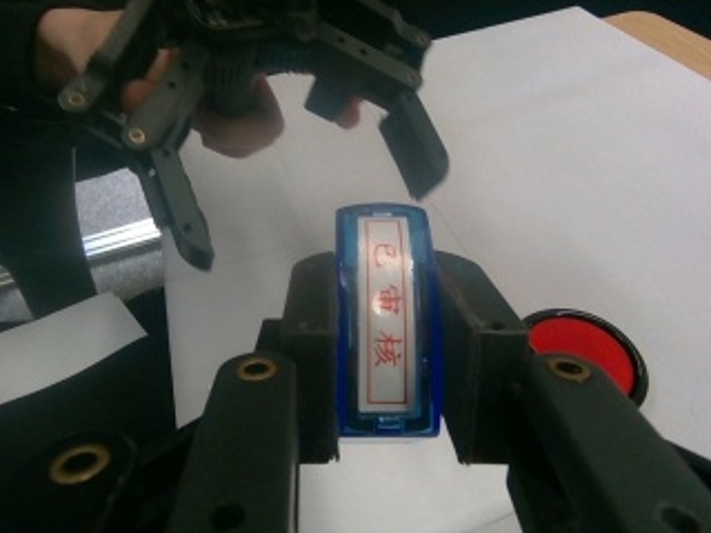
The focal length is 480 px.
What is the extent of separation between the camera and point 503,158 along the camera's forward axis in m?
0.391

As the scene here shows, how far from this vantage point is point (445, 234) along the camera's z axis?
13.39 inches

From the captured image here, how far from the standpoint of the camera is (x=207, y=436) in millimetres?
57

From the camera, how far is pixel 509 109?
435mm

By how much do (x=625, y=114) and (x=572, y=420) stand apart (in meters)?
0.440

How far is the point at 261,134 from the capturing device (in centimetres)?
24.2

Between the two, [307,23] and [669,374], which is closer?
[307,23]

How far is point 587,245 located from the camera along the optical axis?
326 mm

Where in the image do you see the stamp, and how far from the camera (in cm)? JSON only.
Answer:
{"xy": [385, 323], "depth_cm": 9.2}

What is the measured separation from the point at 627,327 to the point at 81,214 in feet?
5.271

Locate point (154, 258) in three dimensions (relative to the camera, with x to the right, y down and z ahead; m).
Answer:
(-0.577, -0.022, 1.364)

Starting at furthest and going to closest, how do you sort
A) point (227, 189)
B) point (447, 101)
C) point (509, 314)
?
point (447, 101) > point (227, 189) > point (509, 314)

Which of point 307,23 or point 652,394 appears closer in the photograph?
point 307,23

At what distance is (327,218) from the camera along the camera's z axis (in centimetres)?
35.8

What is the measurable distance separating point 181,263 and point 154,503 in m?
0.297

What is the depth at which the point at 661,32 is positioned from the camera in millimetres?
534

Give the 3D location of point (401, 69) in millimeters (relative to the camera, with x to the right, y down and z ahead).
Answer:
(18, -79, 194)

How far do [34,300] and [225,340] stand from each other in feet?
0.968
